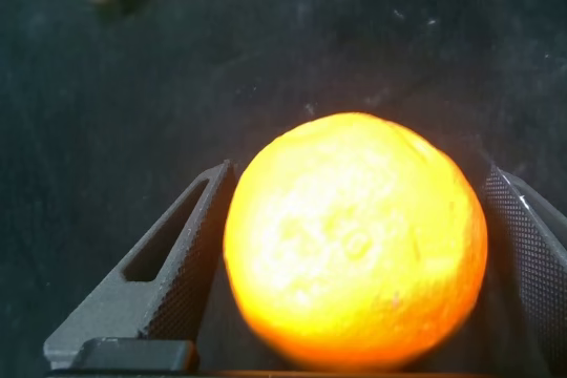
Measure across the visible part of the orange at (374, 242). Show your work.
True size ≈ 6.4 cm
Edges: (225, 242), (485, 242)
Apparent size = 485 − 225 = 260 px
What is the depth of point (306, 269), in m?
0.071
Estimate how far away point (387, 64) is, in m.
0.154
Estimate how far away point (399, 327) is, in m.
0.069
